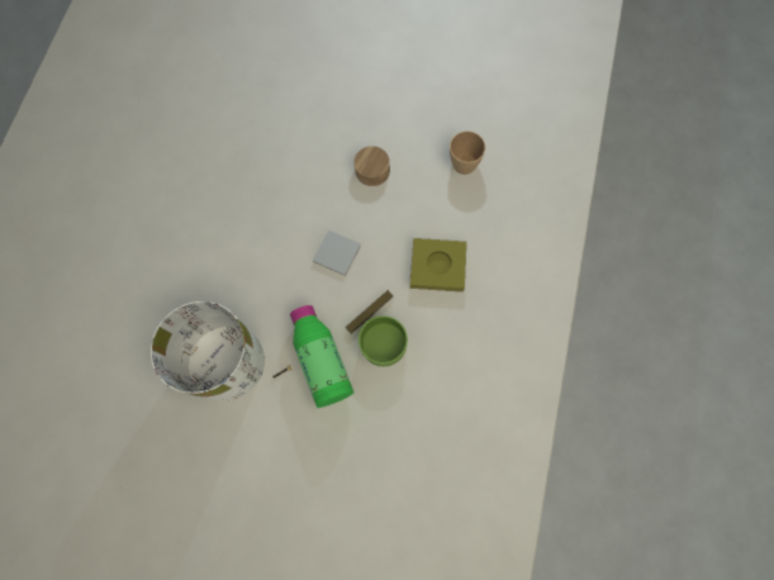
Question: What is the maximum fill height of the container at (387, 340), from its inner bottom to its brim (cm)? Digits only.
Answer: 2.7

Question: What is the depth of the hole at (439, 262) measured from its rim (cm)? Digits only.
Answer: 0.7

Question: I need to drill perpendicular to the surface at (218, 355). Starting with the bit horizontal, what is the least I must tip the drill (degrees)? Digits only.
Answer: 90

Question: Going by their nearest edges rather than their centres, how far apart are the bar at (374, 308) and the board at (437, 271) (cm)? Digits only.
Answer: 2.4

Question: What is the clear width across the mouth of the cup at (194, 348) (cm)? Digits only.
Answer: 9.7

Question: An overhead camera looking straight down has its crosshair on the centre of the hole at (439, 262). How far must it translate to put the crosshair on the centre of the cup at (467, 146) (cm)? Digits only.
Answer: 15.4

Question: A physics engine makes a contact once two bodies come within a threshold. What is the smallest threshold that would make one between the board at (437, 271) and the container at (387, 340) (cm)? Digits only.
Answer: 5.1

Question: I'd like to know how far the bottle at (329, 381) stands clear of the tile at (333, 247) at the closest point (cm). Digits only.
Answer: 5.9

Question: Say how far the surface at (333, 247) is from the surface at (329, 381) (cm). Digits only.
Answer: 18.4

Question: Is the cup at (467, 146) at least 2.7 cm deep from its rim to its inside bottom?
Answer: yep

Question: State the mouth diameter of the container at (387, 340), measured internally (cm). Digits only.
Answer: 5.5

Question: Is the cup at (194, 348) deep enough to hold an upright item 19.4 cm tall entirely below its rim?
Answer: nope

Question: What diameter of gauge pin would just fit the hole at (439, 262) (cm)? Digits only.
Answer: 3.2

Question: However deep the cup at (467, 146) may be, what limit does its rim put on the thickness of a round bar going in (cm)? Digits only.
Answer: 4.4

